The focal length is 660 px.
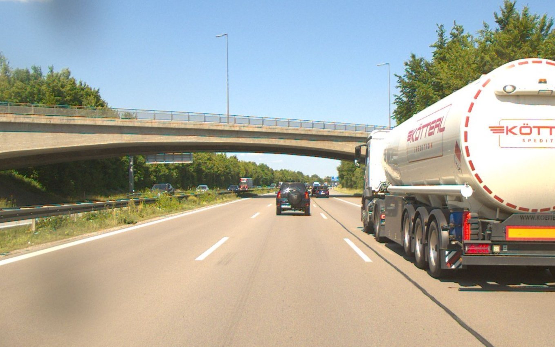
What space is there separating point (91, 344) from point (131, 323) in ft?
3.27

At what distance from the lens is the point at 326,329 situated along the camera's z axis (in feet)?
23.4

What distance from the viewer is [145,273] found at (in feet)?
38.2

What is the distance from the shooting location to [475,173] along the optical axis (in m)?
9.59

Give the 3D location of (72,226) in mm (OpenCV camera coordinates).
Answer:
(-6811, 1688, 22242)

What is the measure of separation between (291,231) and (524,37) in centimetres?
3079

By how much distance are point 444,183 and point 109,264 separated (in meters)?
6.56

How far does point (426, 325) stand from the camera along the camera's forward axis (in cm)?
737

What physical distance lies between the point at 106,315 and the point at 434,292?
15.4 feet

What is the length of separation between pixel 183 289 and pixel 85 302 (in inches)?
62.2

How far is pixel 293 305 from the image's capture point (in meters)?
8.65

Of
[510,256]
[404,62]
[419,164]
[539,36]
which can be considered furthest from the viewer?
[404,62]

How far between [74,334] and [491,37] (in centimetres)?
4756

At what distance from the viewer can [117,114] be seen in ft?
224

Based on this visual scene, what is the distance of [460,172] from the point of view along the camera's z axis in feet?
34.1

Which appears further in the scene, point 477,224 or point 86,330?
point 477,224

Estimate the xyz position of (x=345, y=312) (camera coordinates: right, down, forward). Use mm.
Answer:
(841, 1626, 8085)

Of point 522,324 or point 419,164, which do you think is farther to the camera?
point 419,164

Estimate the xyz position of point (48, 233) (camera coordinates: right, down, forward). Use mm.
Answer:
(-6625, 1674, 19474)

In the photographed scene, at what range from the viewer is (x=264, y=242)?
1803 cm

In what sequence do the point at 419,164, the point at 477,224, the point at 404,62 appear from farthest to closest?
the point at 404,62 → the point at 419,164 → the point at 477,224

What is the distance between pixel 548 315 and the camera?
26.1 ft

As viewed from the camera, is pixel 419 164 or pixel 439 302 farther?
pixel 419 164
